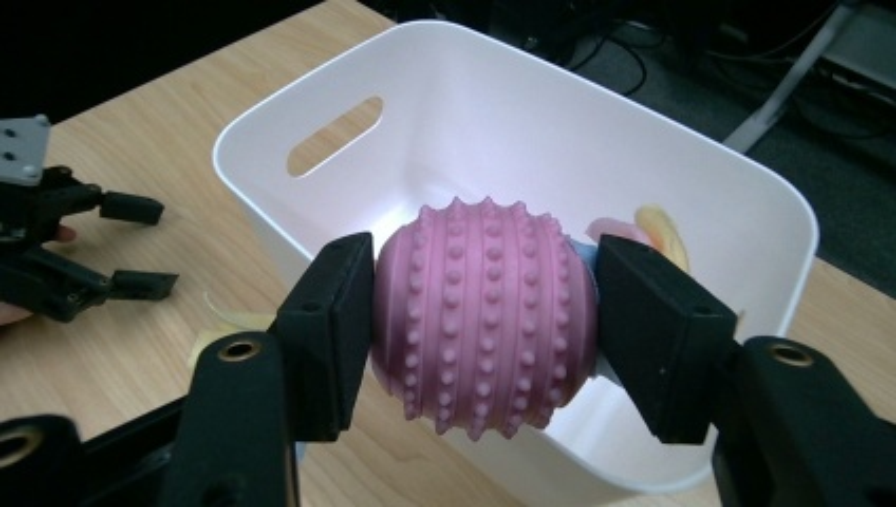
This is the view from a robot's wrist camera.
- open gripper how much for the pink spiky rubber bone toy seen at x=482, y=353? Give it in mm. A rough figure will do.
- Around 47 mm.
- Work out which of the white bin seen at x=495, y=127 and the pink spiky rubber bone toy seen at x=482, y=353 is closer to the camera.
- The pink spiky rubber bone toy.
